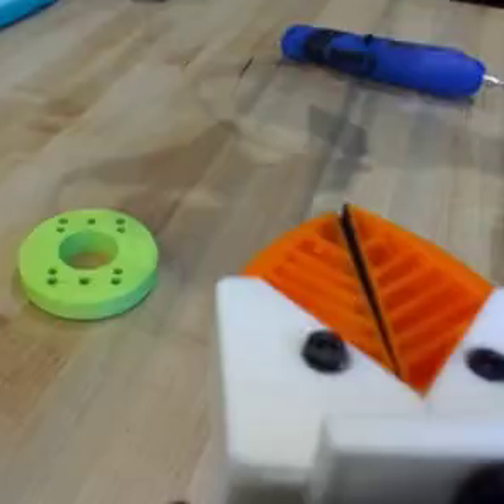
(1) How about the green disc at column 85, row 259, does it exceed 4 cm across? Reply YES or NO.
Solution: YES.
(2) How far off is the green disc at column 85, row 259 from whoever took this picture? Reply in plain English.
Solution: Along the camera's viewing axis, the green disc at column 85, row 259 is 413 mm out.
